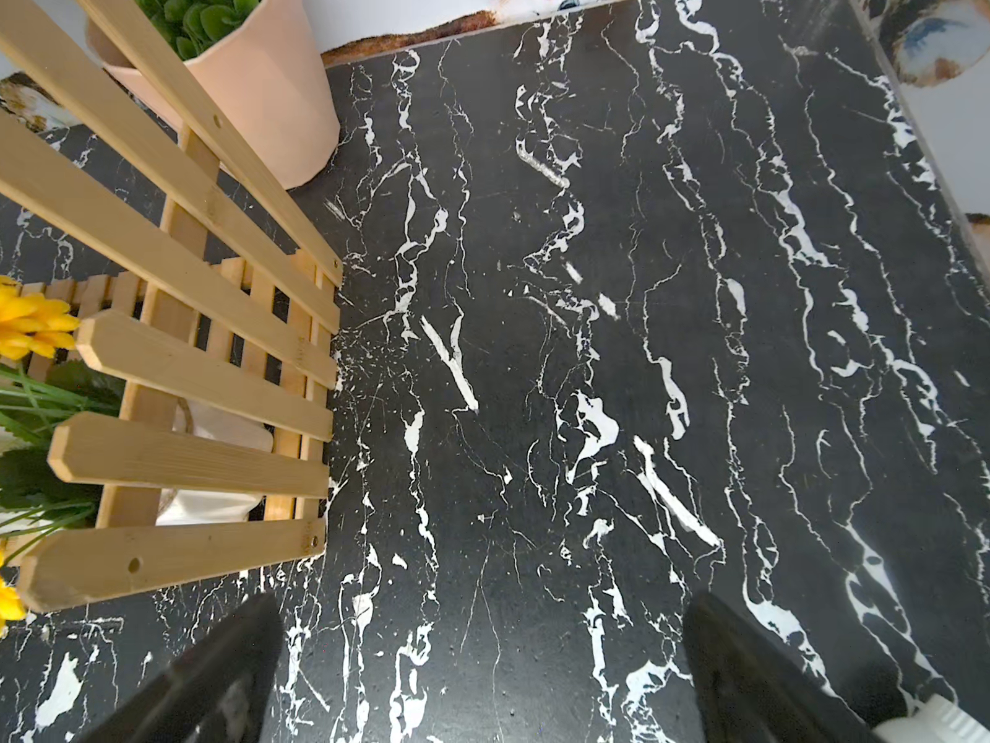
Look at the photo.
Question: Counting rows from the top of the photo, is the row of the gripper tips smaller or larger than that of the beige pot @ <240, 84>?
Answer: The row number is larger for the gripper tips.

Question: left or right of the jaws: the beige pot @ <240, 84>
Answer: Pretty sure it's left.

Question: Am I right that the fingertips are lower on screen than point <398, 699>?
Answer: No.

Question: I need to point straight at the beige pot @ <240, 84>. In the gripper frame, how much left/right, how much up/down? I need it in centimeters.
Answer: It's 15.9 centimeters left and 12.5 centimeters up.

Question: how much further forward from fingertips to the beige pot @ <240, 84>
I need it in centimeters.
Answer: Roughly 25.5 centimeters.

